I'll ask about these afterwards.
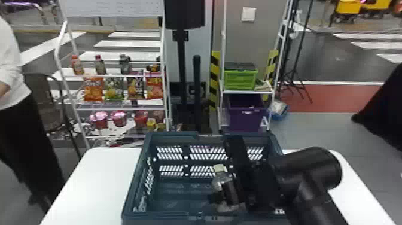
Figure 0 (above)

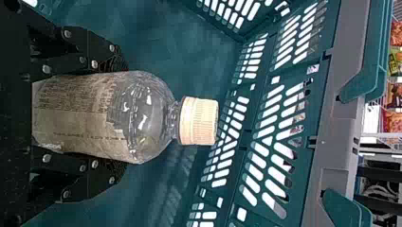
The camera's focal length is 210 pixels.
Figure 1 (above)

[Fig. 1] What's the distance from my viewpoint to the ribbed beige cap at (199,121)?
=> It's about 5.3 inches away.
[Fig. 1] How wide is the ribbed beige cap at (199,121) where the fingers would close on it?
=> The ribbed beige cap at (199,121): about 1.0 inches.
